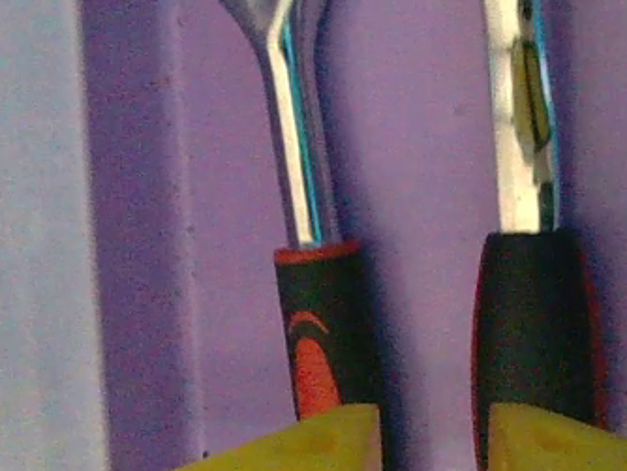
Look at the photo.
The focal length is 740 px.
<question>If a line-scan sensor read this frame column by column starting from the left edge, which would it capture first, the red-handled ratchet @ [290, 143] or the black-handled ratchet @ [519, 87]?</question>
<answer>the red-handled ratchet</answer>
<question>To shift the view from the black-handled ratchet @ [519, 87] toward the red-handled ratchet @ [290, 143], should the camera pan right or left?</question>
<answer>left</answer>
